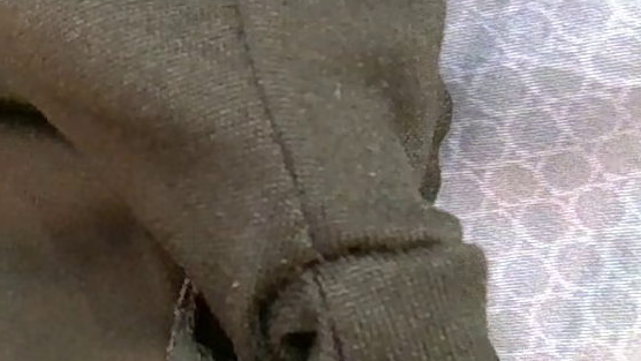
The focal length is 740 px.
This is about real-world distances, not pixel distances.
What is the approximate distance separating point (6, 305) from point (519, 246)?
0.10 metres

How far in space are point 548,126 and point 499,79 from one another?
13mm

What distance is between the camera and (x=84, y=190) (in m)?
0.13

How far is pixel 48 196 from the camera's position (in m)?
0.13

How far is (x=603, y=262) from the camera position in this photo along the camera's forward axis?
5.97 inches

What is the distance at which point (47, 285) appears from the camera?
13.6 centimetres

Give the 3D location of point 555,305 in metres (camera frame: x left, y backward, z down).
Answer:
(-0.046, -0.155, 0.024)

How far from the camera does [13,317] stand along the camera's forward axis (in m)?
0.14

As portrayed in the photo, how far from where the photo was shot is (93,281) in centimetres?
13.5

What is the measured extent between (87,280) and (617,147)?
0.335 ft

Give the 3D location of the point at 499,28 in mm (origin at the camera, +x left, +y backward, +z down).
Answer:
(-33, -142, -29)

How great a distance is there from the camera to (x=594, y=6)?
0.457 ft

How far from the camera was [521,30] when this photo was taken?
0.467 ft

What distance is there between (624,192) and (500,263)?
0.03 metres

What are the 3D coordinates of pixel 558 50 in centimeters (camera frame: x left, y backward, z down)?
(-4.4, -14.2, -2.5)

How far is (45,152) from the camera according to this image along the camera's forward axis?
12.6 cm
